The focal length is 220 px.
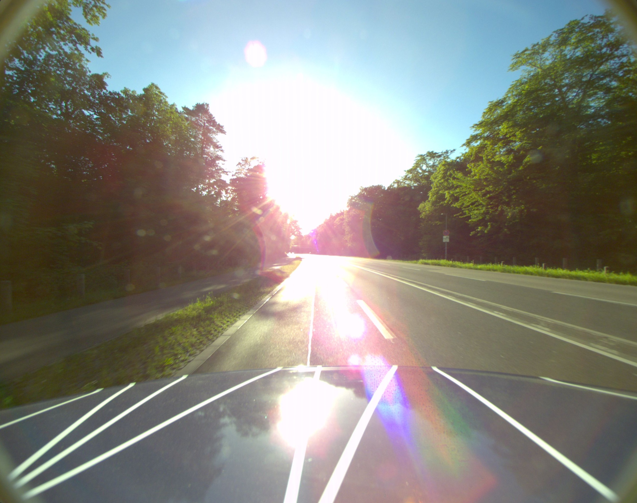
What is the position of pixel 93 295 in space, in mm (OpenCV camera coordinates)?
(-8123, 1497, 8032)

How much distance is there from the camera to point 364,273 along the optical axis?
52.9 ft

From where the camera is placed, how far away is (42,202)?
1221 cm

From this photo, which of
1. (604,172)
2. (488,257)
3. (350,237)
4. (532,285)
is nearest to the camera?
(532,285)

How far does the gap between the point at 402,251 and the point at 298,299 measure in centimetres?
3645

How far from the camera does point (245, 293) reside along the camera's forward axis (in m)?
8.87

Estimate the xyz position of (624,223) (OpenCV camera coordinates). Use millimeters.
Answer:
(14924, -1479, 10940)

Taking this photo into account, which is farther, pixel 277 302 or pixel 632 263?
pixel 632 263

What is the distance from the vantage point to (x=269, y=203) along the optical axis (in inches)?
1461

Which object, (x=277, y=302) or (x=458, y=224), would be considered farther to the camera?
(x=458, y=224)

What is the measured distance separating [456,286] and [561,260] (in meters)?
11.4

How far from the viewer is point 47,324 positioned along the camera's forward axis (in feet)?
17.4

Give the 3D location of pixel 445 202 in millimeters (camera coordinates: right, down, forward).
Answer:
(14249, -5792, 25421)

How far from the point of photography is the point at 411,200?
45.4 m

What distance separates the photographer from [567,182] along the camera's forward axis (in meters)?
15.1

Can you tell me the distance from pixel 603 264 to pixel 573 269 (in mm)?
1201

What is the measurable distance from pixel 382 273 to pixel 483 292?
7853 mm

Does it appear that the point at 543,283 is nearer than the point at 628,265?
Yes

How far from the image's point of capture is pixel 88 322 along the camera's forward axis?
17.7 feet

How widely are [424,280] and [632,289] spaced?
22.1 ft

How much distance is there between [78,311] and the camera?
20.7 feet

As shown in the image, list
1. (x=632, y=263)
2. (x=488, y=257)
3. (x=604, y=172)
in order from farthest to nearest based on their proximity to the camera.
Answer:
(x=488, y=257) > (x=604, y=172) > (x=632, y=263)

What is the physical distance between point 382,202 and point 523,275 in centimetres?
4724
